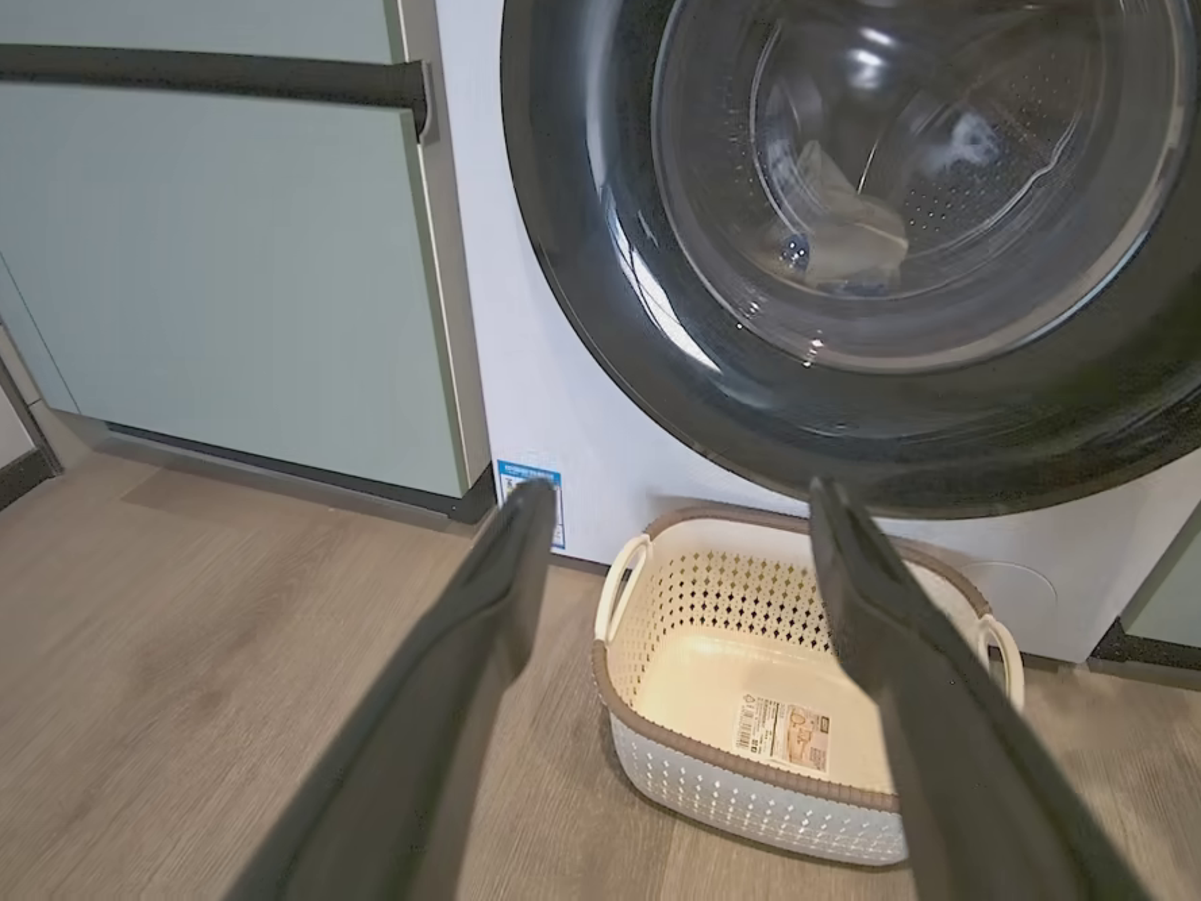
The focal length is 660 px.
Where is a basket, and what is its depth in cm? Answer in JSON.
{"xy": [749, 734], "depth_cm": 58.1}
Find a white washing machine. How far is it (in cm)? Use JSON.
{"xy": [1013, 362], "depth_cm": 43.9}
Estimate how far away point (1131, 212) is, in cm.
37.8
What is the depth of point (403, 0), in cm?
42.8
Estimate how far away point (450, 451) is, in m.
0.670
